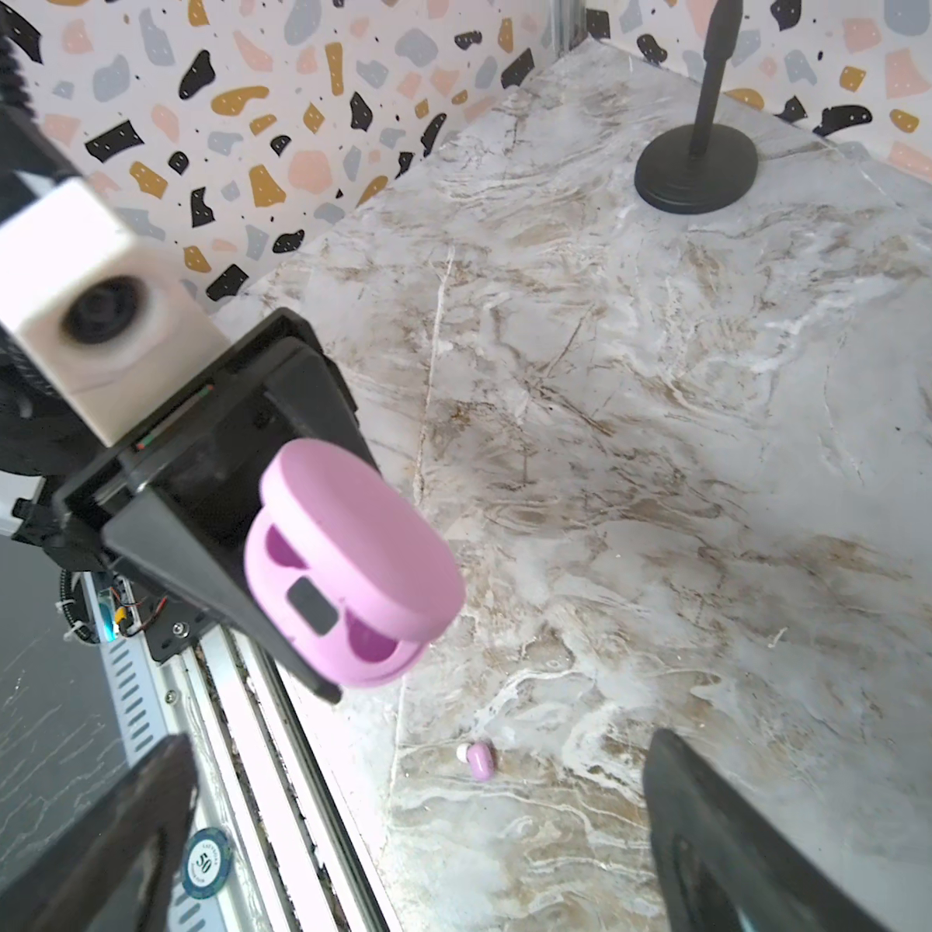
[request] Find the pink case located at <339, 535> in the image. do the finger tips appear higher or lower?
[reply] lower
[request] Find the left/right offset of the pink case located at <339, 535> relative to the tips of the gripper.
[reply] 0.8 inches left
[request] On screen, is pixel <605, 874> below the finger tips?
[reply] yes
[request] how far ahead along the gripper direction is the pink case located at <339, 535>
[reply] around 1.6 inches
